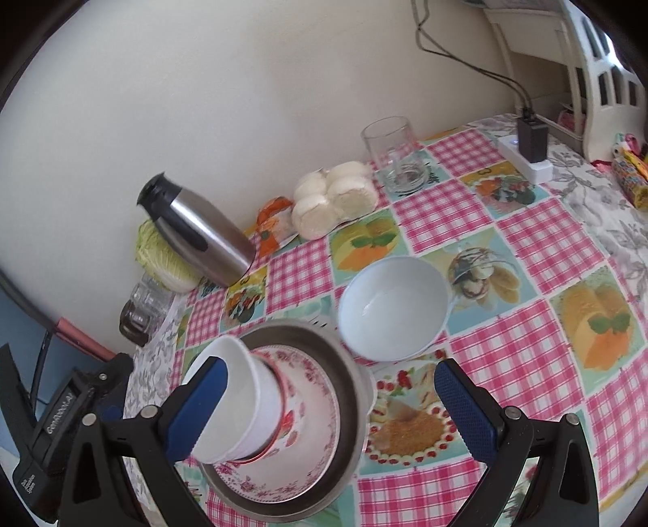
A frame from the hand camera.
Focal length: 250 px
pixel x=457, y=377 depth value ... 3.4 inches
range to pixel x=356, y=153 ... 20.6 inches
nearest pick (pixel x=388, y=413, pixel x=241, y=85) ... Pixel x=388, y=413
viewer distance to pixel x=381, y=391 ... 9.7 inches
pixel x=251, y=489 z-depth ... 7.4 inches
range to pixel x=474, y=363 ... 8.3 inches
